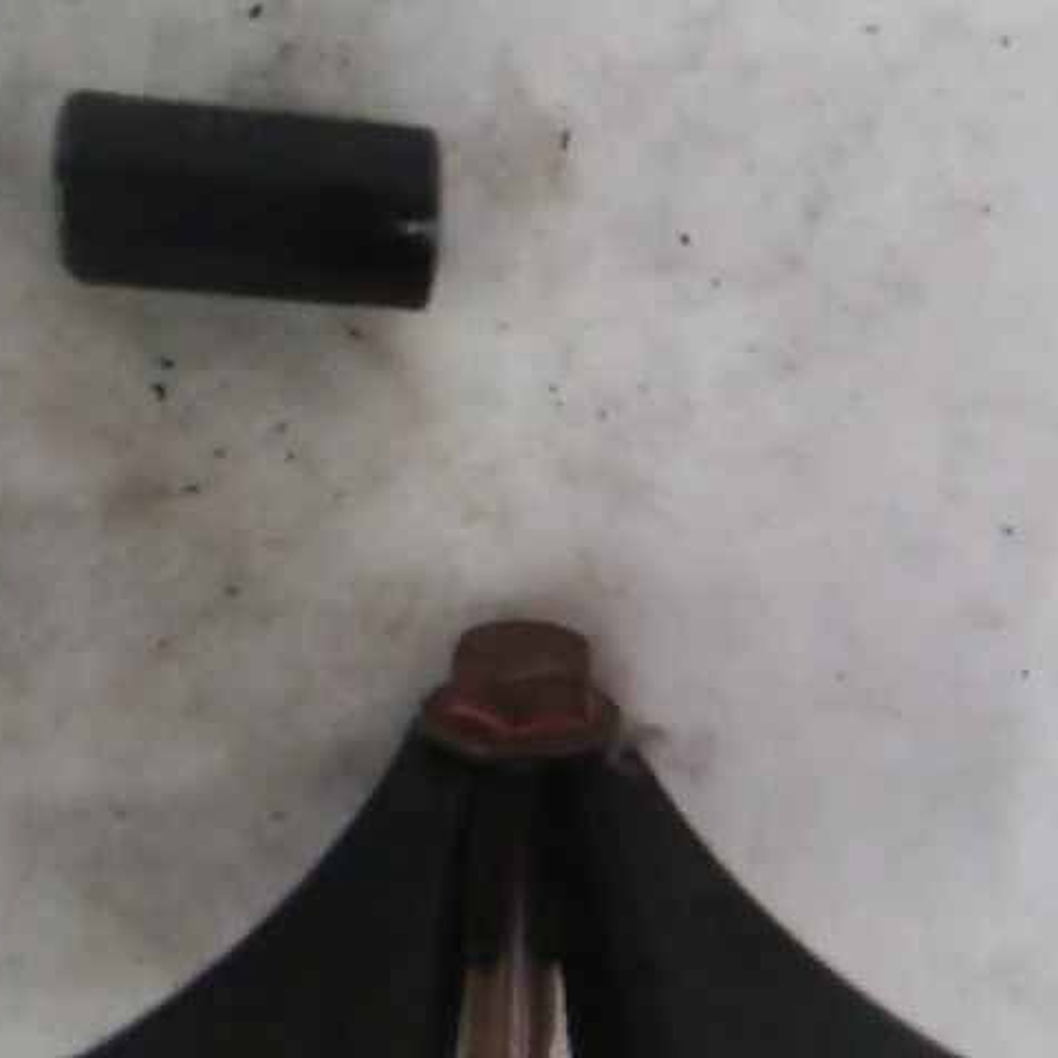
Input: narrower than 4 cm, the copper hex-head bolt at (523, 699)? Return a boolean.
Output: True
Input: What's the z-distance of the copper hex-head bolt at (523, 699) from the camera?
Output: 10.6 cm
